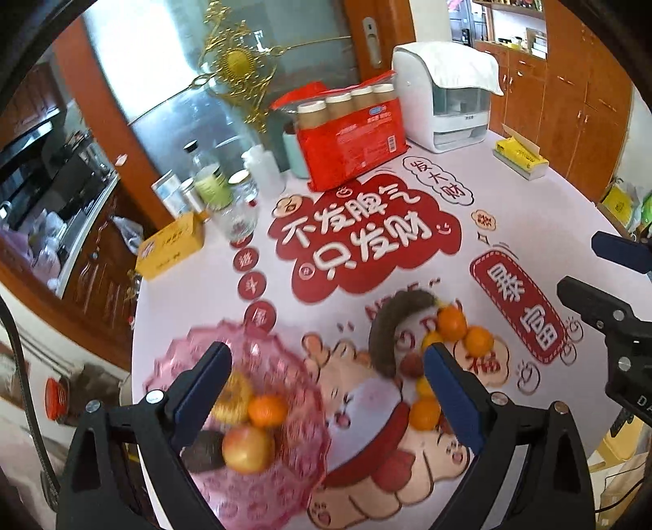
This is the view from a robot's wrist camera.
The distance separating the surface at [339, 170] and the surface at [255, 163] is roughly 185 millimetres.
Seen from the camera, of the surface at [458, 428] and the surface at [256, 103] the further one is the surface at [256, 103].
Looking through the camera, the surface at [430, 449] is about 224 millimetres away.
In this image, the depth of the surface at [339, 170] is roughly 502 millimetres.
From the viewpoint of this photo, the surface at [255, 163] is 497 millimetres away.
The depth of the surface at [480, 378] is 257 millimetres.
